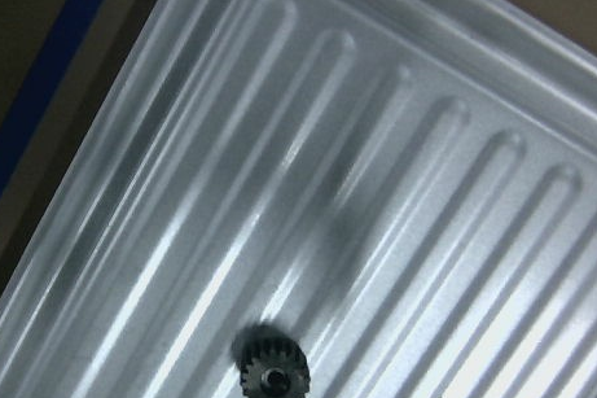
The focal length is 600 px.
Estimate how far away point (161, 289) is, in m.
0.196
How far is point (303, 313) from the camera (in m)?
0.196
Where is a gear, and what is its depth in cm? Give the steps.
Pixel: (275, 380)
Edge pixels: (241, 375), (308, 375)
Span in the image = 308 - 241 = 67 px
True span ≈ 2.1 cm
Distance from the camera = focal length × true span / span in the image = 600 × 2.1 / 67 = 18.8 cm
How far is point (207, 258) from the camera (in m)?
0.194
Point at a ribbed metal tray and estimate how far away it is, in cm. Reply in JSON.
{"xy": [341, 148], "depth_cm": 18.7}
